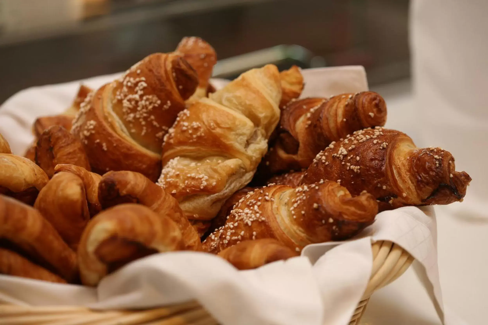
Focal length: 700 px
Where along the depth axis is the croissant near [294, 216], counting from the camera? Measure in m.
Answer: 0.479 m
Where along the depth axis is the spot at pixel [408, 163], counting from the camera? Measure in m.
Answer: 0.491 m
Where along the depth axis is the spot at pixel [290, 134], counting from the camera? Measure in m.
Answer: 0.581 m
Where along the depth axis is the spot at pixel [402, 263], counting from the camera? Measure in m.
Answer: 0.457 m
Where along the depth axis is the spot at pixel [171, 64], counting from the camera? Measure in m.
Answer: 0.580 m
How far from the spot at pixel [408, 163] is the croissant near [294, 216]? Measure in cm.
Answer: 8.9 cm
